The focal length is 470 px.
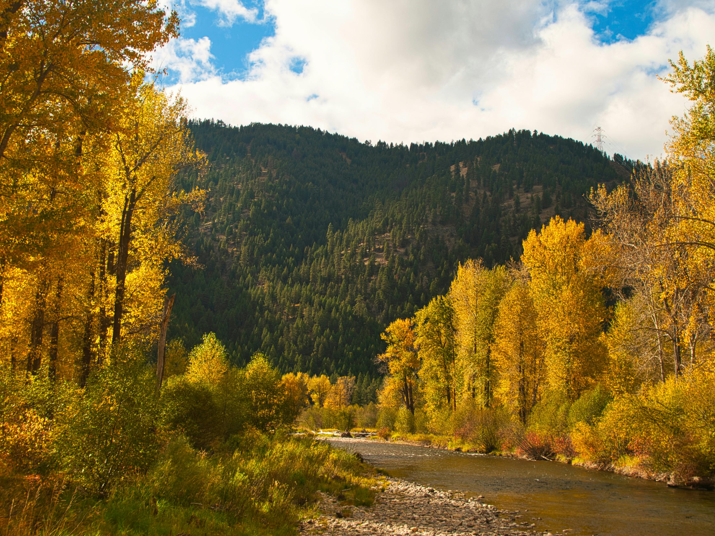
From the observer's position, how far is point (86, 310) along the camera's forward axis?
744 inches

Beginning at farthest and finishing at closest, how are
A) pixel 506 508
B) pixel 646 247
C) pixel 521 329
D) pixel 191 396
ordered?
pixel 521 329 > pixel 646 247 > pixel 191 396 > pixel 506 508

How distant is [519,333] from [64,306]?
3102 cm

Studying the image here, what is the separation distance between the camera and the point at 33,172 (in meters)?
13.3

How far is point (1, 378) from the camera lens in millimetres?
11401

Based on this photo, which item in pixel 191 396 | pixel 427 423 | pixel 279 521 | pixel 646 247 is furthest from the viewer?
pixel 427 423

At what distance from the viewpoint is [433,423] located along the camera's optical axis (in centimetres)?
4605

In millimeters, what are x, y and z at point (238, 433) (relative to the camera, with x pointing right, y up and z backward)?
(-5425, -7540, -21300)

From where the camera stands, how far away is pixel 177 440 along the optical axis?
14.5 metres

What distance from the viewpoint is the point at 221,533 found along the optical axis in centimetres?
1061

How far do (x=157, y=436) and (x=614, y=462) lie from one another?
81.0 ft

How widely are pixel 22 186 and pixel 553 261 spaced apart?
112 ft

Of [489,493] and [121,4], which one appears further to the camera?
[489,493]

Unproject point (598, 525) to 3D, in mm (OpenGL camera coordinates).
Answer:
(6992, -7510, -13841)

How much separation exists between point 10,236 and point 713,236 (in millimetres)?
24221

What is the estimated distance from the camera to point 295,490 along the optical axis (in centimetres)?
1584

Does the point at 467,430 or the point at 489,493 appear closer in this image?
the point at 489,493

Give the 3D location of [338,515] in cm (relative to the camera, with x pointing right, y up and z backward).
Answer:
(-58, -757, -1437)

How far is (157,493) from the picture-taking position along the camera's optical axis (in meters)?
11.1

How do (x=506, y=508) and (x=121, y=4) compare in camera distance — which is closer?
(x=121, y=4)

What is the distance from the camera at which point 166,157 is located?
66.9 feet

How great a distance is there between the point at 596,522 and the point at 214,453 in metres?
13.0

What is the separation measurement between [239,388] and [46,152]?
1368 centimetres
